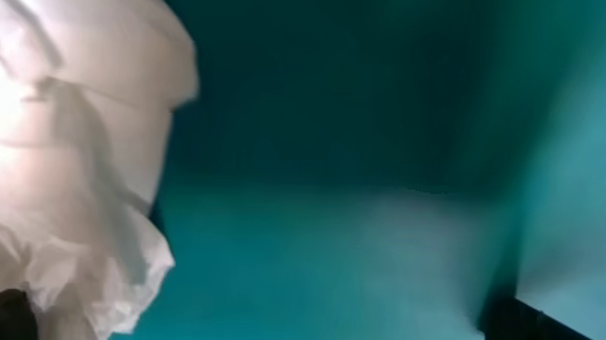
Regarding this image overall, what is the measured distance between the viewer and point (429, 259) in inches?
3.65

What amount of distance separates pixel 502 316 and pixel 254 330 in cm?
5.1

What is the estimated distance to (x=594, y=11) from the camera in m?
0.066

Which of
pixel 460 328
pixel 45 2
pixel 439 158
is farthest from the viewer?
pixel 460 328

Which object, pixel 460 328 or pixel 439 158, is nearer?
pixel 439 158

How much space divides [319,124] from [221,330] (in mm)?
58

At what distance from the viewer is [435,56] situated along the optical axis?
0.234 feet

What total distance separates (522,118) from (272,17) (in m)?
0.040

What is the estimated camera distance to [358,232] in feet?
0.298

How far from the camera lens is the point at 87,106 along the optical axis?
0.226ft

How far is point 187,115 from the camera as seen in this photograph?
0.081 meters

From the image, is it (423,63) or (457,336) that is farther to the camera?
(457,336)

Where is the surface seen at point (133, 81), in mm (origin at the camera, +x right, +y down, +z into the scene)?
(-25, -13, 69)

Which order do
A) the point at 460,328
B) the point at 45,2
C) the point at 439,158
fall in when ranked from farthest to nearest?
the point at 460,328 → the point at 439,158 → the point at 45,2

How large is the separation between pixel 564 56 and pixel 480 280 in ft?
0.144

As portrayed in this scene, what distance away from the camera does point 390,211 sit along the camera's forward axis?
88 mm

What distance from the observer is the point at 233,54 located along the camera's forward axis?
0.074 m

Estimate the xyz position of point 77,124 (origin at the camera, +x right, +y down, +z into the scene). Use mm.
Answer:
(-33, -7, 69)

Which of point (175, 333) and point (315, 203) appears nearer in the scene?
point (315, 203)

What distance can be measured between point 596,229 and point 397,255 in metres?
0.033

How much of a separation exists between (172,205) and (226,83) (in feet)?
0.095

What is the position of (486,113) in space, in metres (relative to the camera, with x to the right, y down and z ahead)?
(0.027, -0.009, 0.076)

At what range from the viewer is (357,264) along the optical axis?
96mm
